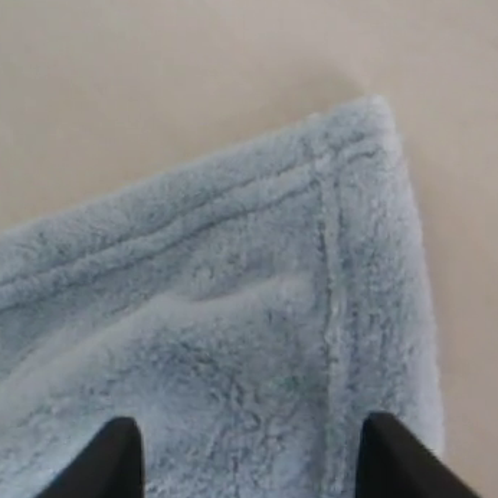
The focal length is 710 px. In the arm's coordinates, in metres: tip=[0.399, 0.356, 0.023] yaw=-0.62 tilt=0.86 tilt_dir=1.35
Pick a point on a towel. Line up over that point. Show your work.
Towel: at (233, 302)
Going straight down, the gripper lands at: (316, 493)
Error right in the picture ≈ -0.018 m
Error up in the picture ≈ 0.045 m
Picture right, in the arm's axes = (cos(yaw), sin(yaw)) = (cos(-0.62), sin(-0.62)) = (0.814, -0.581)
Picture up, in the arm's axes = (-sin(yaw), cos(yaw)) = (0.581, 0.814)
Move = error right × picture right + error up × picture up = -0.018 × (0.814, -0.581) + 0.045 × (0.581, 0.814) = (0.011, 0.047) m
Goal = tip + move = (0.399, 0.356) + (0.011, 0.047) = (0.410, 0.403) m
Length of the move = √(0.011² + 0.047²) = 0.048 m
Lined up to begin with (within 0.02 m)? 0.048 ≥ 0.02, so no
